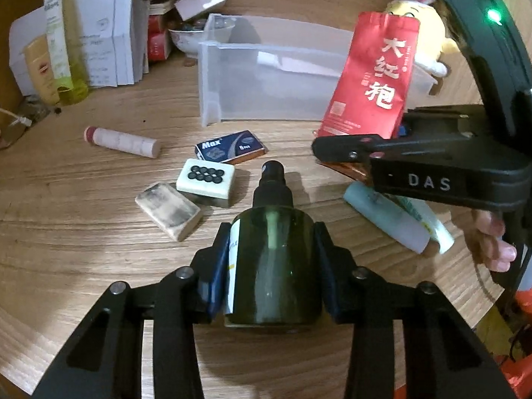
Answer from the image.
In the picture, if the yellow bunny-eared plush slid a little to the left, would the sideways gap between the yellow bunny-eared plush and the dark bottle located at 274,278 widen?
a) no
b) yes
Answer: a)
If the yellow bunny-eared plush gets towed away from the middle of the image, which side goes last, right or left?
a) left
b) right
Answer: a)
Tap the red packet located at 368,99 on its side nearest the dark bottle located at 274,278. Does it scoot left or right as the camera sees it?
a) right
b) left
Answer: a)
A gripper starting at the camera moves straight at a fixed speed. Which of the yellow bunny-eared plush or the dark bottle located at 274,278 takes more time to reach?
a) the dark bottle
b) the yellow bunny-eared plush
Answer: b)
